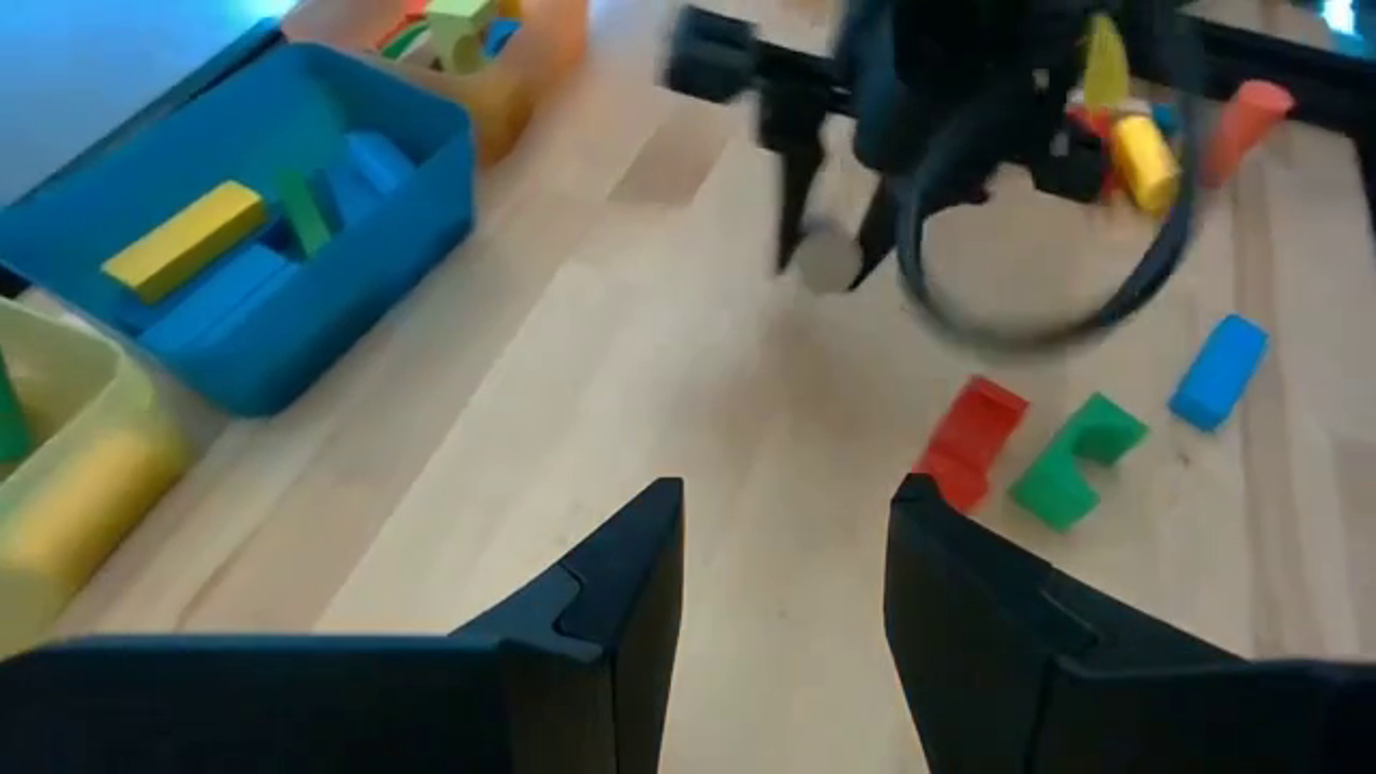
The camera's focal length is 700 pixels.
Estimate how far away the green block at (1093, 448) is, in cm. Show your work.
True size: about 6.6 cm
Edges: (1038, 515), (1125, 411)
Size in the image = sqrt((1125 - 1038)^2 + (515 - 411)^2) = 136 px
Depth = focal length * true size / size in the image = 700 * 6.6 / 136 = 34.0 cm
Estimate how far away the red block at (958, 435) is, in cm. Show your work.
True size: about 3.1 cm
Edges: (938, 424), (996, 457)
Size in the image = sqrt((996 - 938)^2 + (457 - 424)^2) = 67 px
Depth = focal length * true size / size in the image = 700 * 3.1 / 67 = 32.4 cm
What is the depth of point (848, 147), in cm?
46.4
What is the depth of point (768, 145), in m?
0.275
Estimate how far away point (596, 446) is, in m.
0.333
